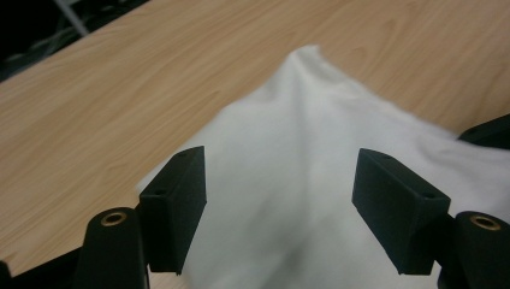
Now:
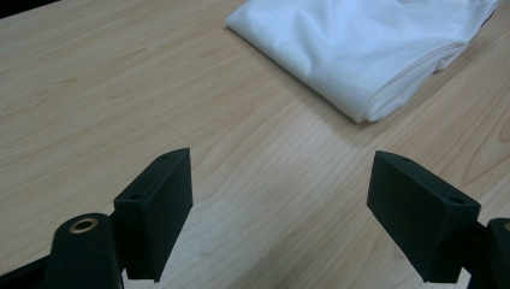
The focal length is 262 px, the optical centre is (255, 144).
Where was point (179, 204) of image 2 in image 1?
on the gripper
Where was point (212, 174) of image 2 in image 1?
out of view
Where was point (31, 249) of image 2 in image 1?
out of view
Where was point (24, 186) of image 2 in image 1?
out of view
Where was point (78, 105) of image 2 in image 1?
out of view
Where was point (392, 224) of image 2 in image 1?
on the gripper
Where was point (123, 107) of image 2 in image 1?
out of view
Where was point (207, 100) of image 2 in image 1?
out of view
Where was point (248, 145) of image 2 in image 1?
out of view
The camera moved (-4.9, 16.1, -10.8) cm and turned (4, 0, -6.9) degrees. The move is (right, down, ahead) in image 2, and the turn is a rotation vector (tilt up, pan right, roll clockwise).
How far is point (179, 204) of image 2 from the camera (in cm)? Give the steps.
Same point in image 1: it moves with the camera, so can't triangulate
Estimated depth: about 8.8 cm
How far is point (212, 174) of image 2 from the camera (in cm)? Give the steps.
Same point in image 1: out of view, so can't triangulate
Estimated depth: about 17.2 cm
